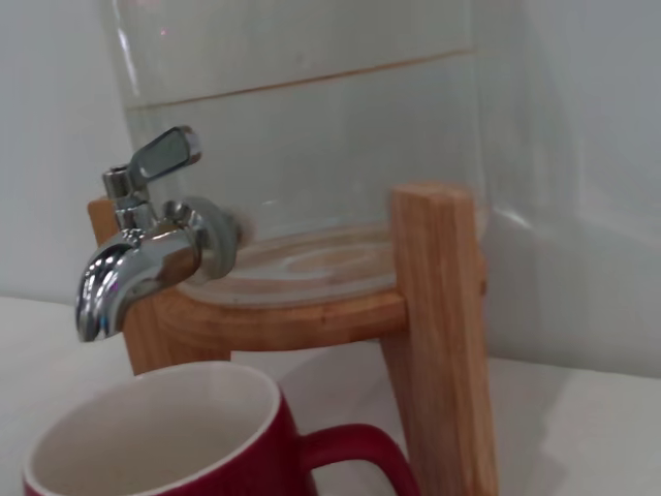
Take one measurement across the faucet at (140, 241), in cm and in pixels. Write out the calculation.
True size ≈ 4.4 cm
Edge pixels: (104, 174), (165, 288)
Size in the image = √((165 - 104)² + (288 - 174)²) = 129 px
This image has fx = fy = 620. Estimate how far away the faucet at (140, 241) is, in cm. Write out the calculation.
Distance = focal length · true size / size in the image = 620 · 4.4 / 129 = 21.1 cm
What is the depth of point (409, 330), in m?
0.228
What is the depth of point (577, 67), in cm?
31.1
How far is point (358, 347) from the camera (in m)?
0.431
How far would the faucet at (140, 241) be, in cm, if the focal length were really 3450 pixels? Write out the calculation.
Distance = focal length · true size / size in the image = 3450 · 4.4 / 129 = 117.7 cm
